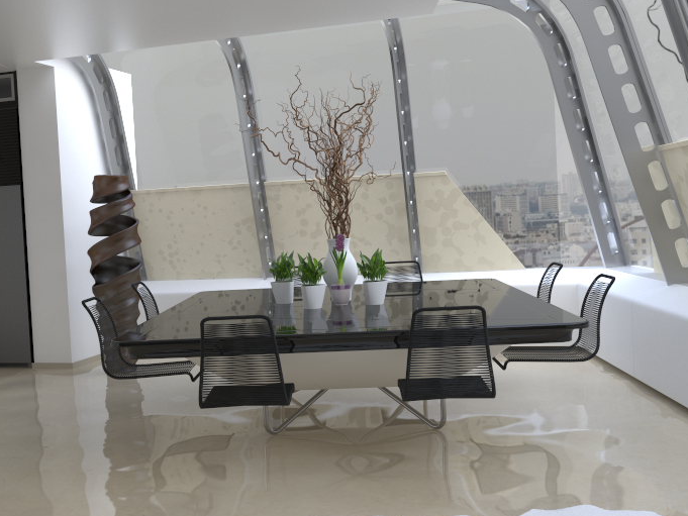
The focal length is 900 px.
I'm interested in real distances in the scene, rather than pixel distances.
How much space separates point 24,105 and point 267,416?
15.1 ft

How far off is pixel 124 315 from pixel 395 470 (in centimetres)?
401

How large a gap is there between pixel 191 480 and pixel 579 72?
17.1 feet

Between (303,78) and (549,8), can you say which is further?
(303,78)

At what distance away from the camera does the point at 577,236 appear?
8.70m

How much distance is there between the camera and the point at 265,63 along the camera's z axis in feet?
28.7

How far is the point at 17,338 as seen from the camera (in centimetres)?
861

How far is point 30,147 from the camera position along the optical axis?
27.8 feet

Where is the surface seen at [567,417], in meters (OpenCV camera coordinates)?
(1.41, 1.01, 5.81)

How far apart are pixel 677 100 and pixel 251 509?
3.99m

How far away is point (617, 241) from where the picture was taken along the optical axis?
8.58 meters

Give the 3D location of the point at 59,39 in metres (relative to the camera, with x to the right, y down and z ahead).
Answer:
(-2.33, -1.78, 7.16)

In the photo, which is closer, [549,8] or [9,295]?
[549,8]

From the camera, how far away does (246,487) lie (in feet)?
14.9

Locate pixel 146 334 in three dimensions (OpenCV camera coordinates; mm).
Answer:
(-1079, 421, 4848)

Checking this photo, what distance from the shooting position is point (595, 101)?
7872 millimetres

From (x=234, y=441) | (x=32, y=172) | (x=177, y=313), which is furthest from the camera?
(x=32, y=172)

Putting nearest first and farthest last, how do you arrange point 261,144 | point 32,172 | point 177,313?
point 177,313 < point 32,172 < point 261,144

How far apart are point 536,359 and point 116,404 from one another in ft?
10.6

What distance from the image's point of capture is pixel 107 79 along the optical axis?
9129 mm

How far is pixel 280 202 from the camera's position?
361 inches

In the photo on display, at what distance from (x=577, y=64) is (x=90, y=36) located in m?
4.19

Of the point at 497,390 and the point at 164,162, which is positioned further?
the point at 164,162
